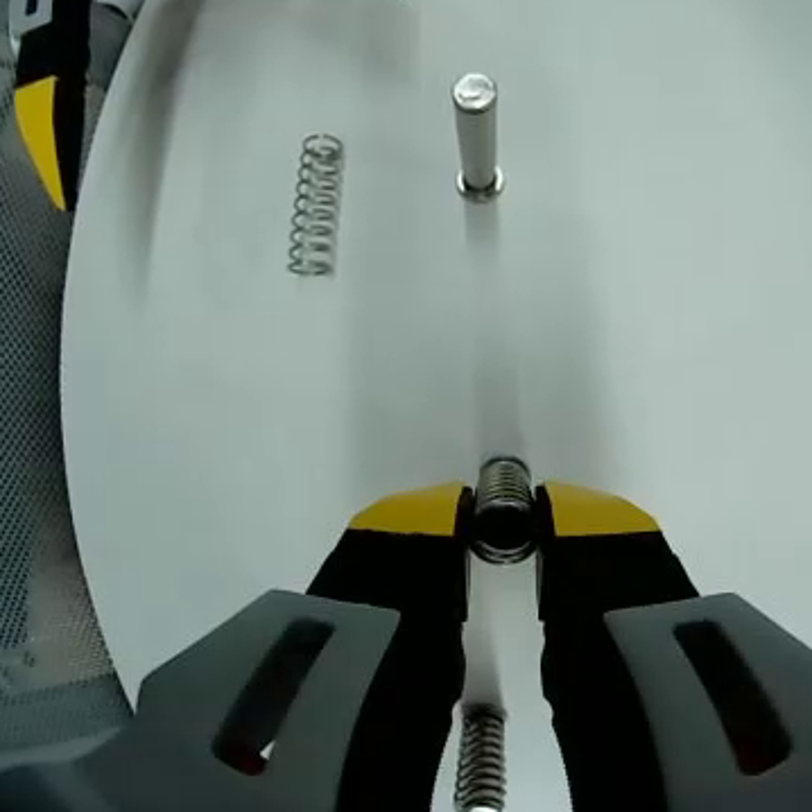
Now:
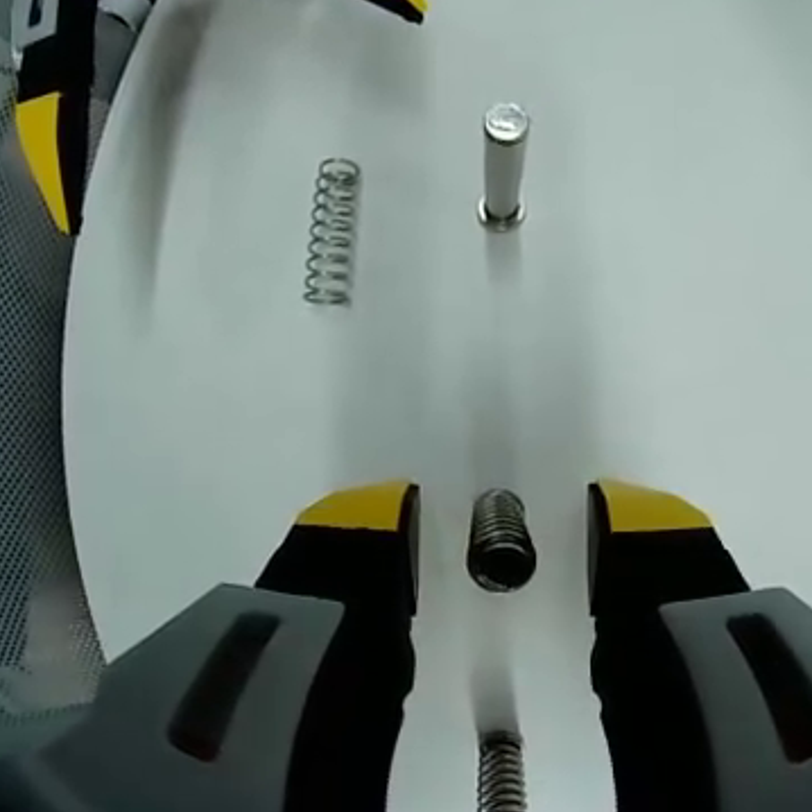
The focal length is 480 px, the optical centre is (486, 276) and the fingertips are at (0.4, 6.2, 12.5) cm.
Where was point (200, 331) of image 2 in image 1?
[192, 304]
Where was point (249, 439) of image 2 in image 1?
[241, 412]
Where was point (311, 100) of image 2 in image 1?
[300, 78]
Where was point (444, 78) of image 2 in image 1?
[429, 51]
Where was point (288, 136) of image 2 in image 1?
[277, 114]
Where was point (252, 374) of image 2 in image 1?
[241, 345]
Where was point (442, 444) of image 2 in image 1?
[429, 417]
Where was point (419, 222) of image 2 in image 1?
[401, 194]
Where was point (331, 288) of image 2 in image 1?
[314, 259]
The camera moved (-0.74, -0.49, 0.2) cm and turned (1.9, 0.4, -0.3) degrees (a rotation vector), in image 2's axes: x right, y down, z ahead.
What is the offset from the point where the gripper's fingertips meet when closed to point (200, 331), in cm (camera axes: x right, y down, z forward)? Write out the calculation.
In image 1: (192, 304)
Lens distortion: too large to triangulate
Depth by eye ≈ 15.9 cm
Right of the camera ≈ -10.9 cm
Down from the camera ≈ 2.1 cm
From the fingertips = (right, down, depth) - fingertips = (-10.9, 2.1, 15.9) - (0.4, 6.2, 12.5) = (-11.3, -4.1, 3.4) cm
Between the fingers? no
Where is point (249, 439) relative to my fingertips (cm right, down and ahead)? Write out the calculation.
In image 1: (241, 412)
Lens distortion: too large to triangulate
Depth by eye ≈ 14.8 cm
Right of the camera ≈ -8.4 cm
Down from the camera ≈ 5.8 cm
From the fingertips = (right, down, depth) - fingertips = (-8.4, 5.8, 14.8) - (0.4, 6.2, 12.5) = (-8.8, -0.4, 2.3) cm
Between the fingers? no
